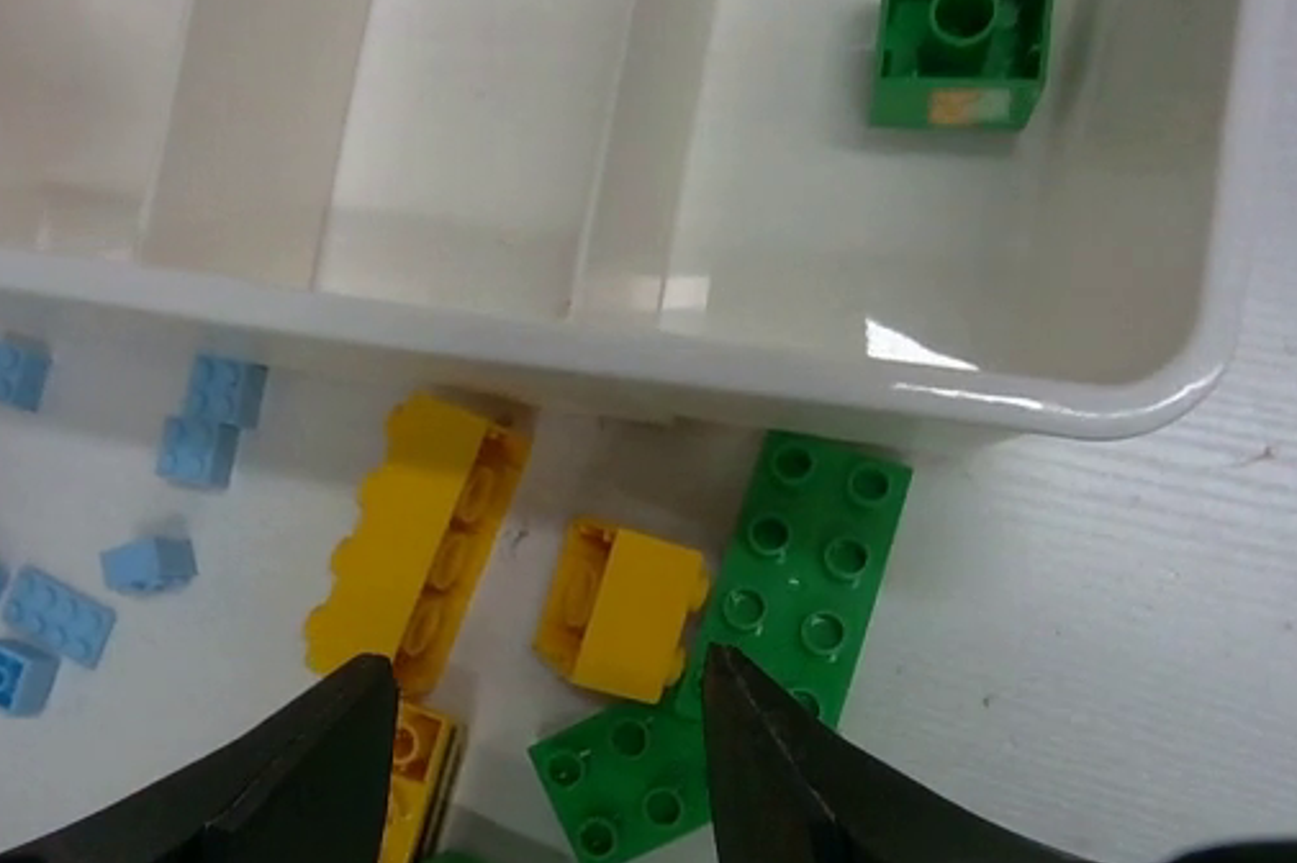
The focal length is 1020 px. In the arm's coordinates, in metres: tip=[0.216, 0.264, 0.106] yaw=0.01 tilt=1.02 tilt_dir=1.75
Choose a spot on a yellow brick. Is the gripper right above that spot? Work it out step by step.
Yellow brick: pixel (625, 592)
Where the gripper would land: (626, 671)
Gap right in the image ≈ 0.001 m
Gap up in the image ≈ 0.015 m
Image right, in the arm's axes = (cos(yaw), sin(yaw)) = (cos(0.01), sin(0.01)) = (1.000, 0.010)
Image up, in the arm's axes = (-sin(yaw), cos(yaw)) = (-0.010, 1.000)
Move = gap right * image right + gap up * image up = 0.001 * (1.000, 0.010) + 0.015 * (-0.010, 1.000) = (0.001, 0.015) m
Target = tip + move = (0.216, 0.264) + (0.001, 0.015) = (0.217, 0.279) m
Distance to move = sqrt(0.001^2 + 0.015^2) = 0.015 m
Lined up (within 0.02 m)? 0.015 < 0.02, so yes
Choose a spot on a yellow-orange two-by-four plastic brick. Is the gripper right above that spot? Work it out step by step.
Yellow-orange two-by-four plastic brick: pixel (427, 738)
Where the gripper would land: (626, 671)
Gap right in the image ≈ -0.048 m
Gap up in the image ≈ -0.015 m
Image right, in the arm's axes = (cos(yaw), sin(yaw)) = (cos(0.01), sin(0.01)) = (1.000, 0.010)
Image up, in the arm's axes = (-sin(yaw), cos(yaw)) = (-0.010, 1.000)
Move = gap right * image right + gap up * image up = -0.048 * (1.000, 0.010) + (-0.015) * (-0.010, 1.000) = (-0.048, -0.015) m
Target = tip + move = (0.216, 0.264) + (-0.048, -0.015) = (0.168, 0.249) m
Distance to move = sqrt((-0.048)^2 + (-0.015)^2) = 0.050 m
Lined up (within 0.02 m)? 0.050 >= 0.02, so no
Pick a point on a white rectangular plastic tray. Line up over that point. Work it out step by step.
White rectangular plastic tray: pixel (553, 160)
Where the gripper would land: (626, 671)
Gap right in the image ≈ -0.020 m
Gap up in the image ≈ 0.119 m
Image right, in the arm's axes = (cos(yaw), sin(yaw)) = (cos(0.01), sin(0.01)) = (1.000, 0.010)
Image up, in the arm's axes = (-sin(yaw), cos(yaw)) = (-0.010, 1.000)
Move = gap right * image right + gap up * image up = -0.020 * (1.000, 0.010) + 0.119 * (-0.010, 1.000) = (-0.021, 0.119) m
Target = tip + move = (0.216, 0.264) + (-0.021, 0.119) = (0.195, 0.383) m
Distance to move = sqrt((-0.021)^2 + 0.119^2) = 0.121 m
Lined up to begin with (within 0.02 m)? 0.121 >= 0.02, so no
